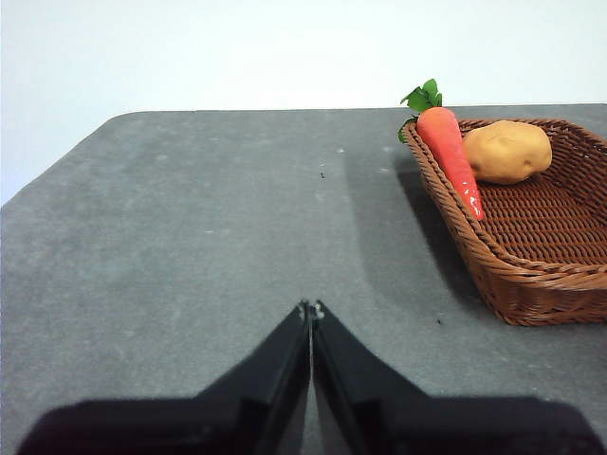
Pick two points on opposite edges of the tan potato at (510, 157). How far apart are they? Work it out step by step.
Physical size ≈ 6.5 cm
Edge pixels: (498, 120), (519, 181)
Apparent size = √((519 - 498)² + (181 - 120)²) = 65 px
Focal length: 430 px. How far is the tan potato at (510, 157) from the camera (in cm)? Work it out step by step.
Distance = focal length × physical size / apparent size = 430 × 6.5 / 65 = 43.0 cm
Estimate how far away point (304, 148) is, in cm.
57.4
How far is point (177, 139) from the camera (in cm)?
60.9
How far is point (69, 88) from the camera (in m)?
0.707
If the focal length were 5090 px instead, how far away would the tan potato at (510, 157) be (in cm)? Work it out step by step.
Distance = focal length × physical size / apparent size = 5090 × 6.5 / 65 = 509.0 cm
